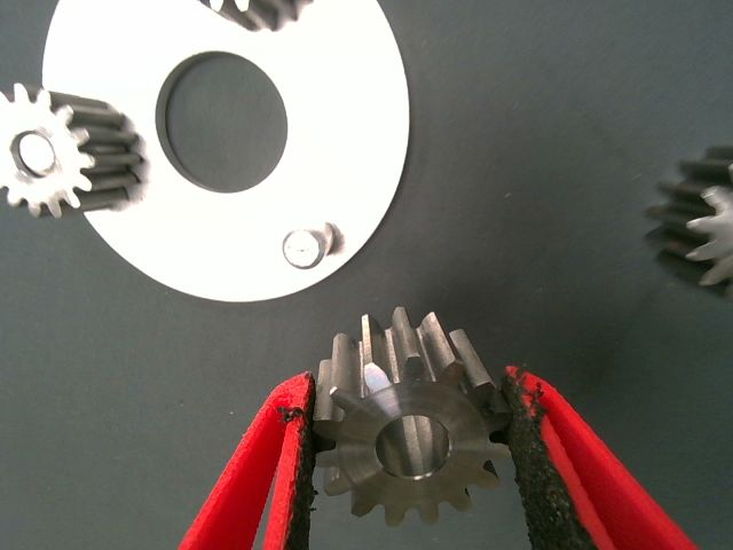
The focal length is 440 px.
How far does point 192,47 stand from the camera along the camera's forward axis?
0.155 meters

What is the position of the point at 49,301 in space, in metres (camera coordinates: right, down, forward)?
(-0.142, 0.014, 0.191)

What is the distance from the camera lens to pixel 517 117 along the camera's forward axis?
0.531 ft

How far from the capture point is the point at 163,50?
15.6 centimetres

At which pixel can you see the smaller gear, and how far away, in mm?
(403, 440), 91 mm

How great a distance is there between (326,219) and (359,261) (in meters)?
0.022

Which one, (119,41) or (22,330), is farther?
(22,330)

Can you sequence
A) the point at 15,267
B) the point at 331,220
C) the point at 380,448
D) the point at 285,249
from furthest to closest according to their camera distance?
the point at 15,267 > the point at 331,220 > the point at 285,249 > the point at 380,448

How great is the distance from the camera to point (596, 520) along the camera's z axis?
2.44 inches

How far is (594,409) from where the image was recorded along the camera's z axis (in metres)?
0.184

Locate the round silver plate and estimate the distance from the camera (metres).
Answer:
[345,138], 0.161 metres

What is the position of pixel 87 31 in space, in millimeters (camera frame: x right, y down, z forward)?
(-102, -85, 155)

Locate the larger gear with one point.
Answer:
[701, 225]

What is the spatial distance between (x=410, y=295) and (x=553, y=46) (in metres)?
0.106

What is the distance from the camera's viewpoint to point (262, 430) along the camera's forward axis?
7.7 centimetres

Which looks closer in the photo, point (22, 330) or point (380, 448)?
point (380, 448)

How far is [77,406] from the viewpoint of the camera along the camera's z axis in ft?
0.665

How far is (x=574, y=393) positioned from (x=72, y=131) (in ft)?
0.685

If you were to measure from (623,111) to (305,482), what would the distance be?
0.164m

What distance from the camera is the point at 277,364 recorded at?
0.190 meters
